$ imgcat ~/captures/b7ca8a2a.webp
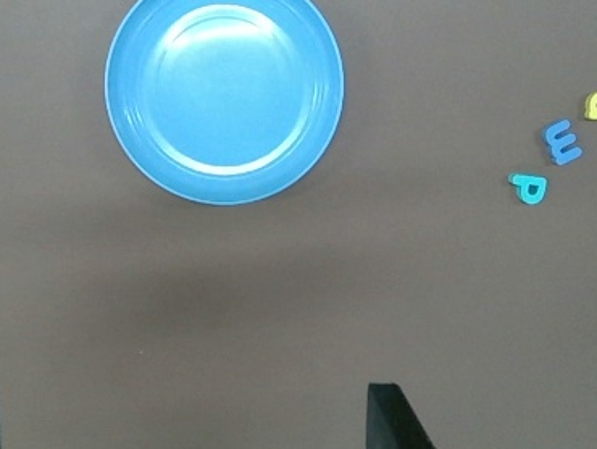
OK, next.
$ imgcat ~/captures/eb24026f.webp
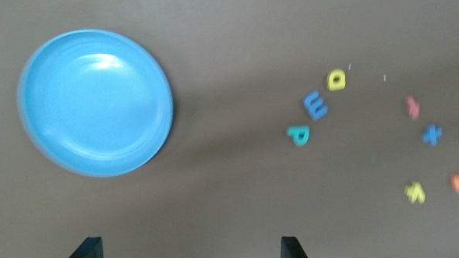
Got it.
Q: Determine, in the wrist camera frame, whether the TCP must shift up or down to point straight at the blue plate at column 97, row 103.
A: Up
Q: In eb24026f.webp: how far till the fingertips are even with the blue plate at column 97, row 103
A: ~25.8 centimeters
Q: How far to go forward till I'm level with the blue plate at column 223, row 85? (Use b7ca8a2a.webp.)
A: ~38.0 centimeters
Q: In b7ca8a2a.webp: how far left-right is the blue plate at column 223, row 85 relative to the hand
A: Right by 0.9 centimeters
